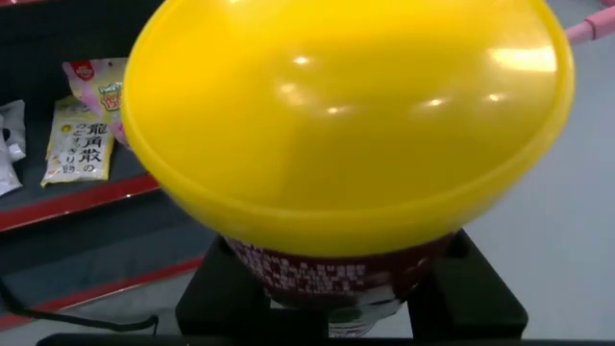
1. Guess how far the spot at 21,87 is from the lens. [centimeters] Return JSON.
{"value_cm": 74.4}
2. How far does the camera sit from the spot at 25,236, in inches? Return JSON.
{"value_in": 39.5}
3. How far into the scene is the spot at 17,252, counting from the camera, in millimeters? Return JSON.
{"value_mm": 986}
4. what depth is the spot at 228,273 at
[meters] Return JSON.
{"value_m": 0.083}
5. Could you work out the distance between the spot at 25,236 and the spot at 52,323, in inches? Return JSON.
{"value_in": 11.2}
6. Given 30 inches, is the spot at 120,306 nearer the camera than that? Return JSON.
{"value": false}
